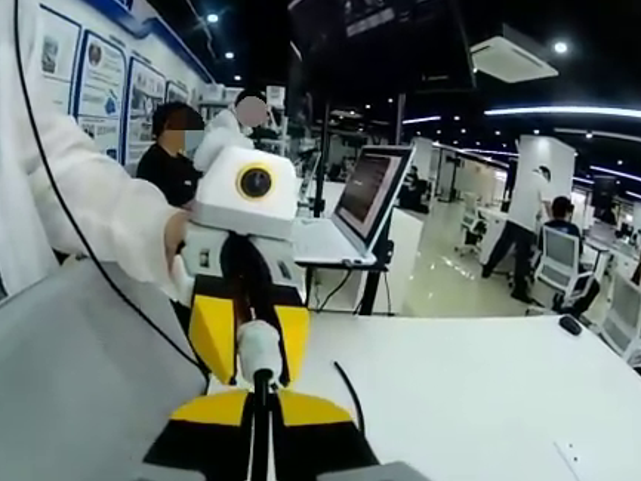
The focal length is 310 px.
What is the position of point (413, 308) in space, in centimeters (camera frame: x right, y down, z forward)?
(78.9, 55.1, 247.6)

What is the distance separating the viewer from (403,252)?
2087 mm

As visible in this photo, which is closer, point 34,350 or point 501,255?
point 34,350

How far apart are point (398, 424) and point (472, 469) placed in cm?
14.1

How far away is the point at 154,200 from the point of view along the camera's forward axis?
0.269 m

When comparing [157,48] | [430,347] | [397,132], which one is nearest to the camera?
[430,347]

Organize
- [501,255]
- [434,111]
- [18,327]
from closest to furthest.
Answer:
1. [18,327]
2. [501,255]
3. [434,111]

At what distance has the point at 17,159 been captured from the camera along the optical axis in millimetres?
177

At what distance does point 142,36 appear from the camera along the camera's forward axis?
1871 mm

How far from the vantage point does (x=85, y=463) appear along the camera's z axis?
0.514 ft

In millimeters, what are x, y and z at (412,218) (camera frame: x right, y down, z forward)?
(625, -151, 2048)

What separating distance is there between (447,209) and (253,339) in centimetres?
562.7

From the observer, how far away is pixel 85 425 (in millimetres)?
178

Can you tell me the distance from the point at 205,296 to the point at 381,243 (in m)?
0.606

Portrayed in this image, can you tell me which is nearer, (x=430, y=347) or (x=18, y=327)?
(x=18, y=327)

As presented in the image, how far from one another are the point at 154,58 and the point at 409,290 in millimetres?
3173

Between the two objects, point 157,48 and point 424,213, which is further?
point 424,213

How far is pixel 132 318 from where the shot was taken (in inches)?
11.67

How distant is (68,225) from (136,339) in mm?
149

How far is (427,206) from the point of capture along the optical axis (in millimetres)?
5410

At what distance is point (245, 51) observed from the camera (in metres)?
3.474

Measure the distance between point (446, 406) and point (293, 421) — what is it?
46.6 centimetres

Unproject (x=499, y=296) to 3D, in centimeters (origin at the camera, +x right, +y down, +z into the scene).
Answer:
(196.7, 57.1, 294.2)
